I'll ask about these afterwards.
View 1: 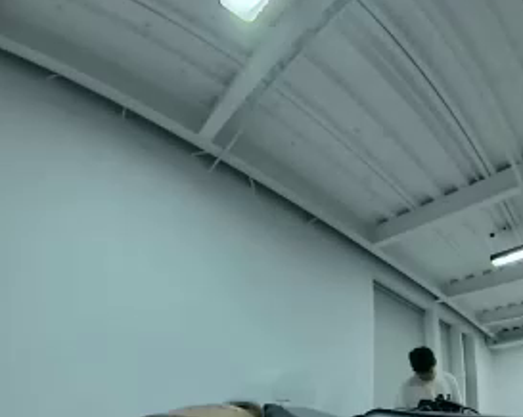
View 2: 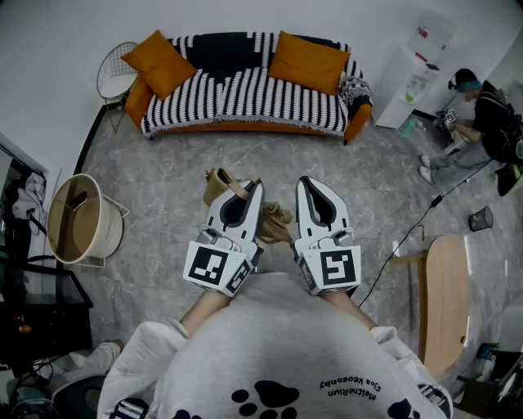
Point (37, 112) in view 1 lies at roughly 164 centimetres from the camera.
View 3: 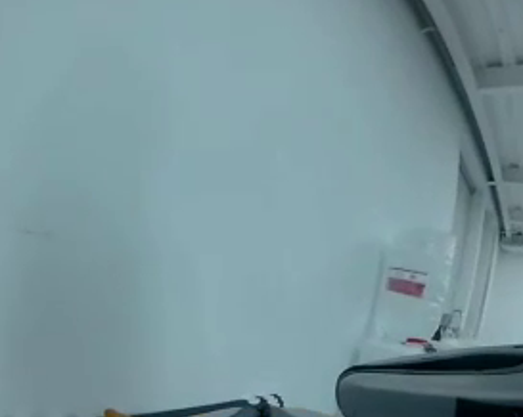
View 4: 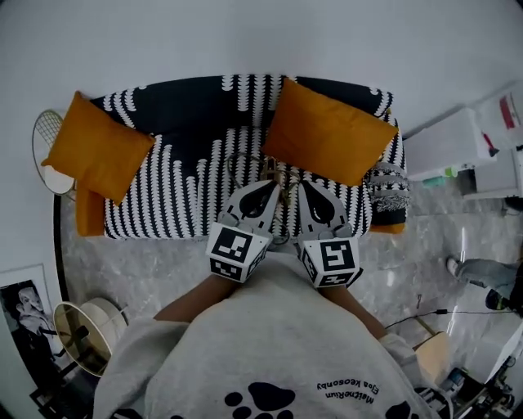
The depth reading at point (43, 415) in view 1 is 95 centimetres.
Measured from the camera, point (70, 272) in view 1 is 136 centimetres away.
